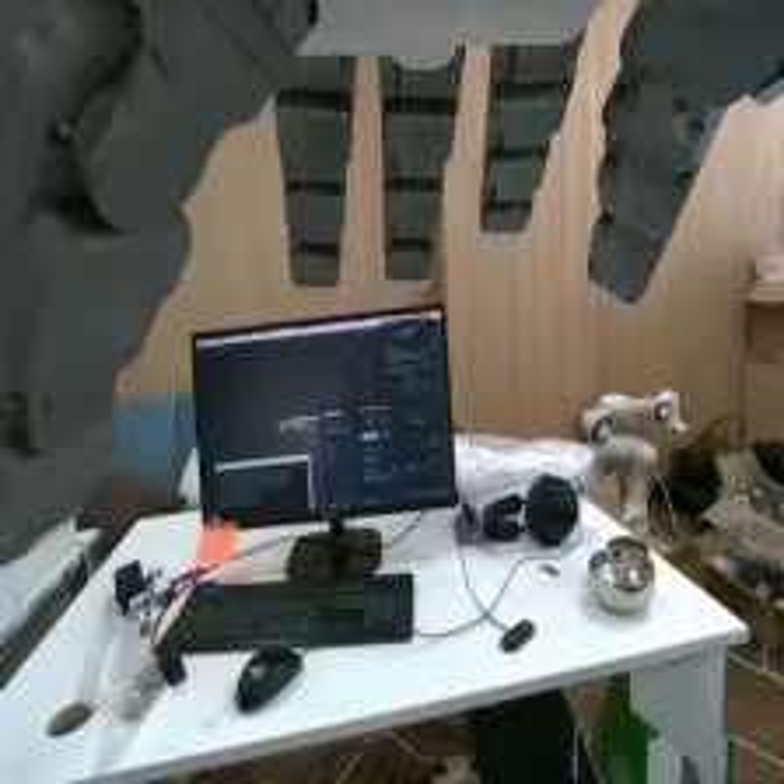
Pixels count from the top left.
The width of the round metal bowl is 101 mm.
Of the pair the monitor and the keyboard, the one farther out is the monitor.
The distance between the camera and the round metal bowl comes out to 831 mm.
